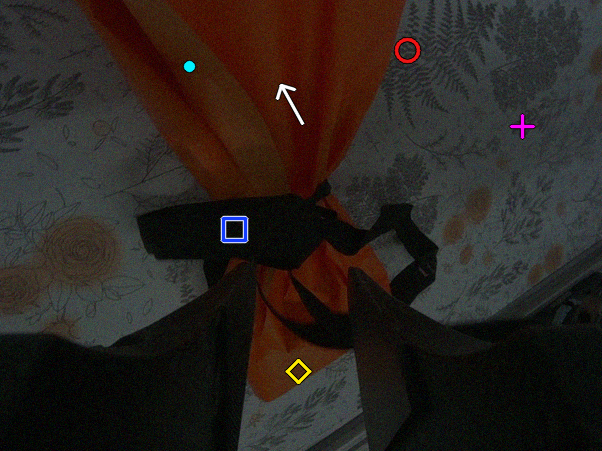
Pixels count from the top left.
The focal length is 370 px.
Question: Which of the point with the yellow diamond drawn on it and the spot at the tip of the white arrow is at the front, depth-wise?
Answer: The spot at the tip of the white arrow.

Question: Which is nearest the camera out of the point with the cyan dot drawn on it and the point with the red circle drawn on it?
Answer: The point with the cyan dot drawn on it.

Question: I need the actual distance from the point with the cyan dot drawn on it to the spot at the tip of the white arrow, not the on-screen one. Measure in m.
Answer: 0.053 m.

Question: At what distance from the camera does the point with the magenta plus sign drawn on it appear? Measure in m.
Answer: 0.395 m.

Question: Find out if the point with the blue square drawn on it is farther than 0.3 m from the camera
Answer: No.

